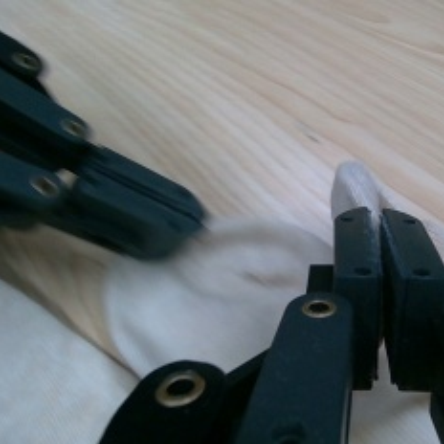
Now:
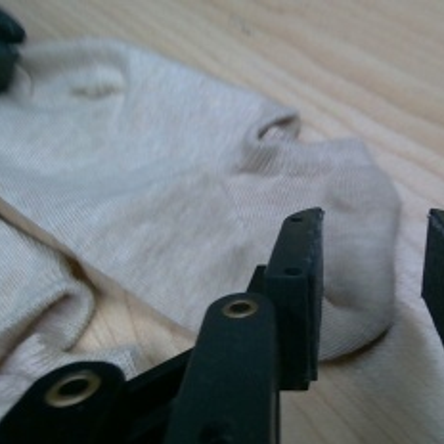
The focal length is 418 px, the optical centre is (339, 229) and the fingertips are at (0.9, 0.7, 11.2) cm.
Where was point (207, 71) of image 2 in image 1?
[275, 178]
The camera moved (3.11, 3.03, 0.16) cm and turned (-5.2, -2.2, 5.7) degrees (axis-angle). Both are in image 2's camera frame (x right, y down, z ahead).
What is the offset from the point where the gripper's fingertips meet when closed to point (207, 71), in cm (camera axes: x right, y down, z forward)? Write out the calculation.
Same point in image 1: (275, 178)
Lens distortion: small
Corrected for the turn = (275, 178) rotated by (5.2, 2.2, -5.7) degrees = (284, 145)
Shift in x = 284 − 207 = 77 px
Pixels from centre = 284 − 339 = -55 px
Depth = (focal length × move right − pixels from centre × move ahead) / shift = (418 × 3.11 − (-55) × 0.16) / 77 = (1299.98 − (-8.8)) / 77 = 1308.78 / 77 = 17.0 cm
Right of the camera = (x − centre x) × depth / focal length = (207 − 339) × 17.0 / 418 = -5.4 cm
Down from the camera = (y − centre y) × depth / focal length = (71 − 229) × 17.0 / 418 = -6.4 cm
From the fingertips = (right, down, depth) − fingertips = (-5.4, -6.4, 17.0) − (0.9, 0.7, 11.2) = (-6.3, -7.1, 5.8) cm
If I closed now, would that point be between the fingertips? no
